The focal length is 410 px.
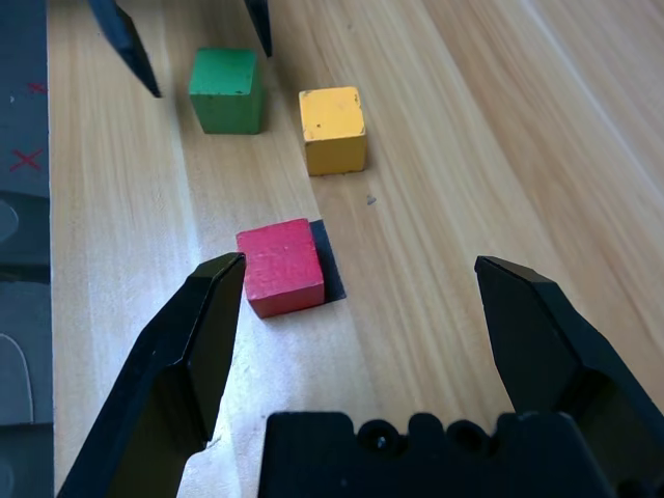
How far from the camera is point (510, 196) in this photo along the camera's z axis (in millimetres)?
274

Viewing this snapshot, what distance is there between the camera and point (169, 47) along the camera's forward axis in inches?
13.30

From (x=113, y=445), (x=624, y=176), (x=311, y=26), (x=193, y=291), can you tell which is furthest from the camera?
(x=311, y=26)

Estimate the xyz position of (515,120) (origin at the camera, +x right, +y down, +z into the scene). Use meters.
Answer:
(0.140, -0.094, 0.302)

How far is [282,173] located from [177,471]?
0.22m

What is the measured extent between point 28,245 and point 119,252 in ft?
0.59

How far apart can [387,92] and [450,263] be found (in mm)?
146

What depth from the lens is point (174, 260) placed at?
258mm

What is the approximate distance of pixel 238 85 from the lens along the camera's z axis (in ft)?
0.88

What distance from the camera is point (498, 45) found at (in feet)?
1.09

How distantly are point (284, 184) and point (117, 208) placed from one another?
4.46 inches

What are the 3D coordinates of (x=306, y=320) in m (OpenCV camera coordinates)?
(-0.012, 0.042, 0.242)

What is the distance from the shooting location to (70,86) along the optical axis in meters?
0.32

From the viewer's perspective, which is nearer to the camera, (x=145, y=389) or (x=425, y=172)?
(x=145, y=389)

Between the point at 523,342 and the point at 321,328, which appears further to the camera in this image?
the point at 321,328

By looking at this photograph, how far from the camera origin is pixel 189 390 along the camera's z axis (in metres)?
0.08

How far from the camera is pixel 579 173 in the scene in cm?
28.0

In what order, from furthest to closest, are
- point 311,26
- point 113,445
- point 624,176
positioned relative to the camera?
point 311,26 → point 624,176 → point 113,445

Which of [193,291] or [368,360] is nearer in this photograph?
[193,291]

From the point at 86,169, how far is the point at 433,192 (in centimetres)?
24.2

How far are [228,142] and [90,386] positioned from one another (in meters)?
0.18

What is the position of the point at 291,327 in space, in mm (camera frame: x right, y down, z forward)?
(-21, 46, 240)

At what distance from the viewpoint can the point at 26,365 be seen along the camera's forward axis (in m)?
1.00
